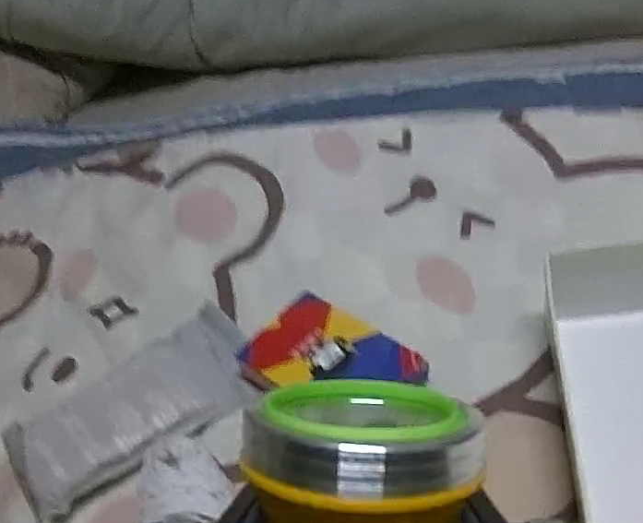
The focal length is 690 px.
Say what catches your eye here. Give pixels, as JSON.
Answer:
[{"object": "ribbed shiny metal ring", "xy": [364, 469]}]

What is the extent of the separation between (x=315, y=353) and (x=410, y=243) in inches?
4.30

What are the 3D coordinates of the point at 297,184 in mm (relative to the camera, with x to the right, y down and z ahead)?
(-17, -53, 471)

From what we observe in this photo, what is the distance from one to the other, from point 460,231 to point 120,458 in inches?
9.83

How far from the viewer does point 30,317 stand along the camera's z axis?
0.453 metres

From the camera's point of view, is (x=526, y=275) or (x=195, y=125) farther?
(x=195, y=125)

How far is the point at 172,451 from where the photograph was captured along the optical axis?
303mm

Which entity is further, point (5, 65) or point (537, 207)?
point (5, 65)

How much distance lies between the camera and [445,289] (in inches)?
15.90

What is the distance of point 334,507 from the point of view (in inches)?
3.76

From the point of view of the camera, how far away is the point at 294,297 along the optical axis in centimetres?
41.8

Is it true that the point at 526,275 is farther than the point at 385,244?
No

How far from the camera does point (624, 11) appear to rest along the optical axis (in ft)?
1.942

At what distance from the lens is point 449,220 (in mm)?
440

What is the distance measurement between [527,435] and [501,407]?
2.3cm

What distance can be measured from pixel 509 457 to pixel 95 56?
564 millimetres

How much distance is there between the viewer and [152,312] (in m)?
0.434

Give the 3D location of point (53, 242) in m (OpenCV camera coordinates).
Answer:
(-0.205, -0.018, 0.497)
